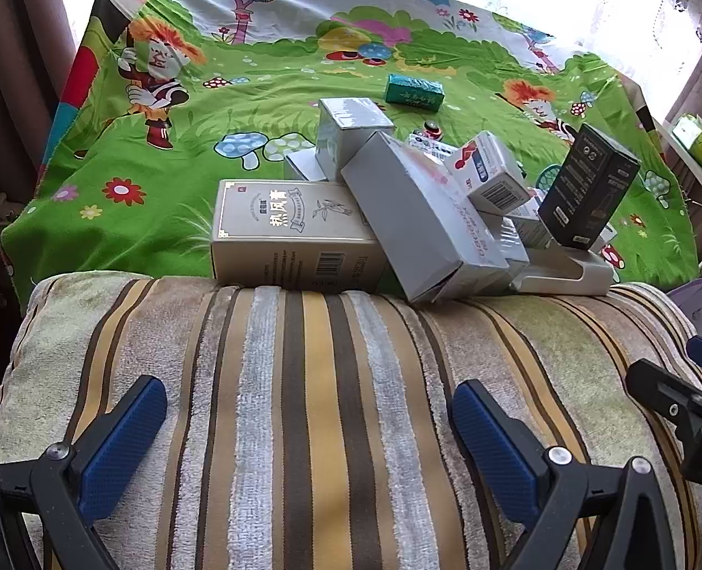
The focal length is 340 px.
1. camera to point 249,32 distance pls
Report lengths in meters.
approximately 0.42 m
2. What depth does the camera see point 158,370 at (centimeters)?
approximately 10 cm
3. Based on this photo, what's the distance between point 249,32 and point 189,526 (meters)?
approximately 0.60 m
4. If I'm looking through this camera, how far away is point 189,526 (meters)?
approximately 0.06 m
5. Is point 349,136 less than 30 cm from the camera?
yes
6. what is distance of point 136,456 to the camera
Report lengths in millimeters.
approximately 72 mm
